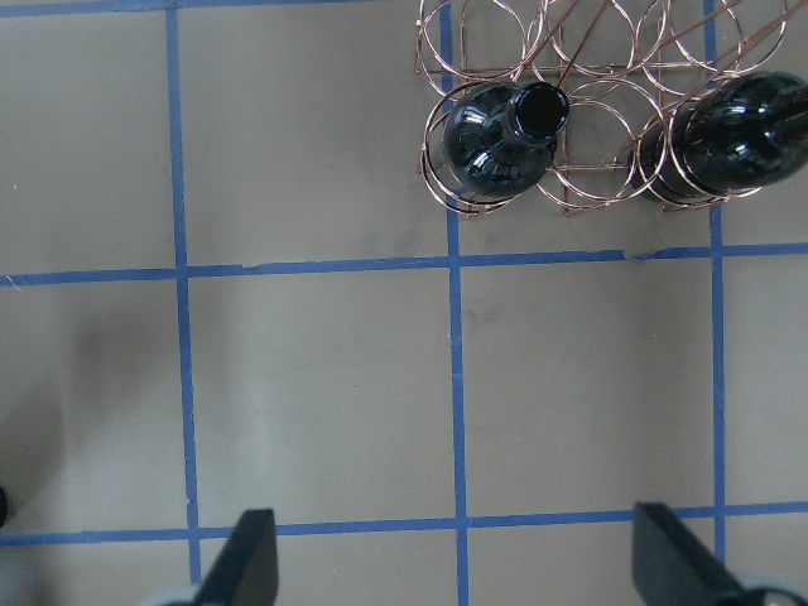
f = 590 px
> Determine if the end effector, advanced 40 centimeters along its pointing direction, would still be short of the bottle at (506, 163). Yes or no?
No
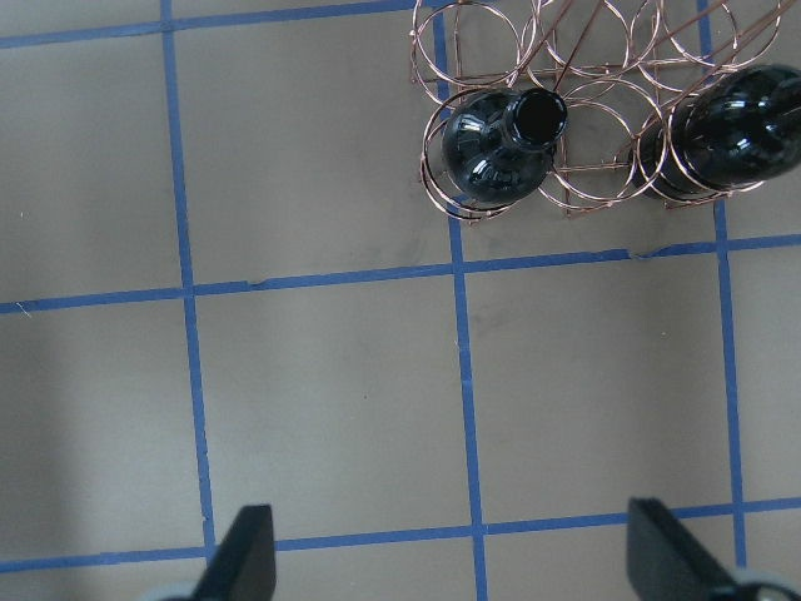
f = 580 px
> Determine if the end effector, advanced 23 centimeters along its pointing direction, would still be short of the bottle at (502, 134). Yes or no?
No
